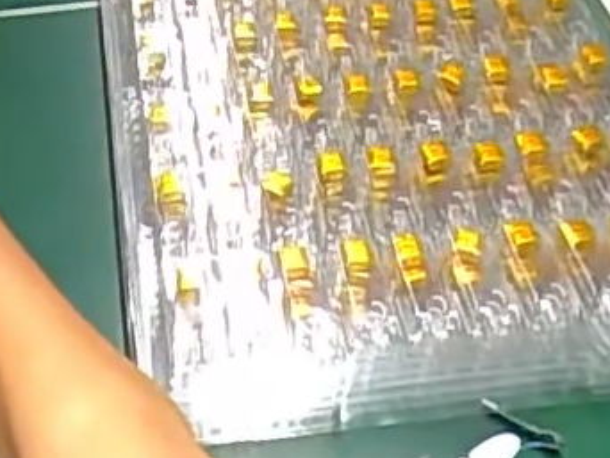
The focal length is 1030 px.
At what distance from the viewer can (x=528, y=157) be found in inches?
14.17

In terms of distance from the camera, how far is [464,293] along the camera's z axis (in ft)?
1.06

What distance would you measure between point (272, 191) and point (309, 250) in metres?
0.03

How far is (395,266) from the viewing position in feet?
1.08

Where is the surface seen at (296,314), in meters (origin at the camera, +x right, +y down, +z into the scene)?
(-0.003, 0.026, 0.322)

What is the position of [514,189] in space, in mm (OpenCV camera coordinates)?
(68, -13, 348)

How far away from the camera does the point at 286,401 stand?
0.31 m

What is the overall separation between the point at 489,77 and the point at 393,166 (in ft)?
0.20

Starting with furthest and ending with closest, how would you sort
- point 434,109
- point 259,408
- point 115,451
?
point 434,109 > point 259,408 > point 115,451

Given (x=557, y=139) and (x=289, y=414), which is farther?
(x=557, y=139)

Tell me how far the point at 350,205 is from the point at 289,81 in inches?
2.54

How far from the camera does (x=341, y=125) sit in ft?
1.22

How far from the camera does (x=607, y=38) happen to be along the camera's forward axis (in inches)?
15.95

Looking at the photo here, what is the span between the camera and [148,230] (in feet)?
1.11

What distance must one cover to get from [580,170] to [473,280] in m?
0.06

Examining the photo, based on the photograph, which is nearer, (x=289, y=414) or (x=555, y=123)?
(x=289, y=414)

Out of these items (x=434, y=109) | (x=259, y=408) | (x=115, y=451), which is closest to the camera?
(x=115, y=451)

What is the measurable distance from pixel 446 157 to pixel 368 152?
2.7 centimetres

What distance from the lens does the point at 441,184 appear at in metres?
0.35

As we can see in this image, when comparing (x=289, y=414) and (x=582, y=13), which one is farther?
(x=582, y=13)

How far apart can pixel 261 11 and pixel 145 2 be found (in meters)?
0.05

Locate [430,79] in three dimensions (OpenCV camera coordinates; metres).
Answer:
(0.046, -0.056, 0.387)

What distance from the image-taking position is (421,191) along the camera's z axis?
35.1 cm
